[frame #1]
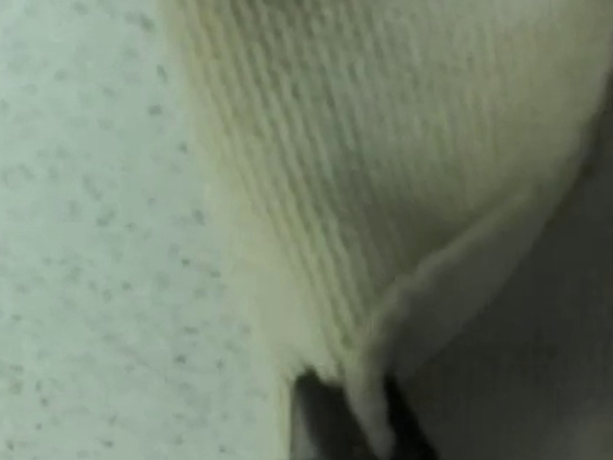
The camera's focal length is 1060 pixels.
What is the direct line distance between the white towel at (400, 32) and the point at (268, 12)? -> I get 1.8cm.
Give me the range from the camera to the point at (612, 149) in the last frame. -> The depth is 15.7cm.
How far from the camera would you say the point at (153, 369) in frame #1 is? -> I'd estimate 18.4cm.
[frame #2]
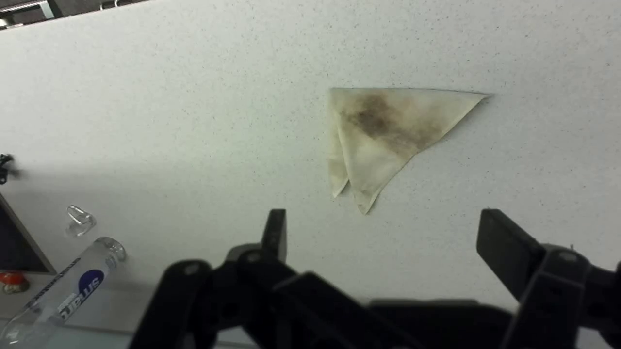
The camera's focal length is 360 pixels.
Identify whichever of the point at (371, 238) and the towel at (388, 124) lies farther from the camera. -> The point at (371, 238), I'd say.
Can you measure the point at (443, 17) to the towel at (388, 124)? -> Roughly 14.4cm in a straight line.
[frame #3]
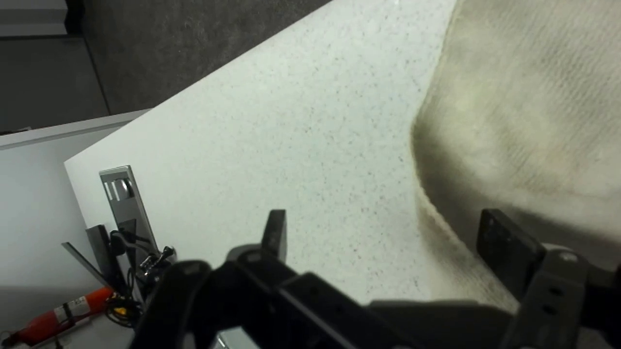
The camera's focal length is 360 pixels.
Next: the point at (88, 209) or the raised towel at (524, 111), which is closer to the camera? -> The raised towel at (524, 111), it seems.
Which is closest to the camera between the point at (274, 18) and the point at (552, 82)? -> The point at (552, 82) is closer to the camera.
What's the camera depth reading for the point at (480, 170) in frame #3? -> That's 17.3cm.
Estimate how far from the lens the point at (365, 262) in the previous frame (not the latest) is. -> Looks like 66.4cm.
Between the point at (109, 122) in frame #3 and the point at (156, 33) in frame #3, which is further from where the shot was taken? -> Farther: the point at (156, 33) in frame #3
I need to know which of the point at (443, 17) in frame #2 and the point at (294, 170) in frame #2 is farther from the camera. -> The point at (294, 170) in frame #2 is farther.
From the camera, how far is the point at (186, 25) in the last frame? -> Close to 233.3cm.
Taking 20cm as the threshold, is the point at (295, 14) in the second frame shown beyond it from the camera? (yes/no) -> yes
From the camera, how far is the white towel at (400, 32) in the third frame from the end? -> It's about 15.2cm away.
